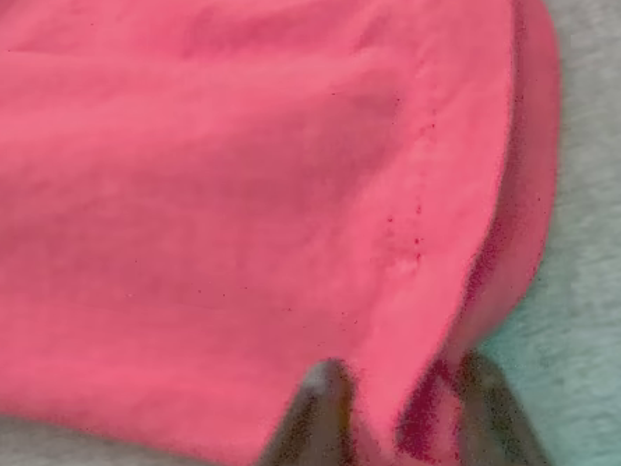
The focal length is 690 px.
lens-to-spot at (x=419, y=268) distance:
10.0 centimeters
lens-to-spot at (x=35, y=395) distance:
11.0 centimeters
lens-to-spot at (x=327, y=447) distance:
8.0 centimeters
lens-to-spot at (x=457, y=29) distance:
11.9 centimeters
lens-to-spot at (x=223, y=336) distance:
10.7 centimeters
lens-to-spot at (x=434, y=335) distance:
9.0 centimeters
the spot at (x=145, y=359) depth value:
10.8 centimeters
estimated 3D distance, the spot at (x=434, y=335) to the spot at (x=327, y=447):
2.1 centimeters
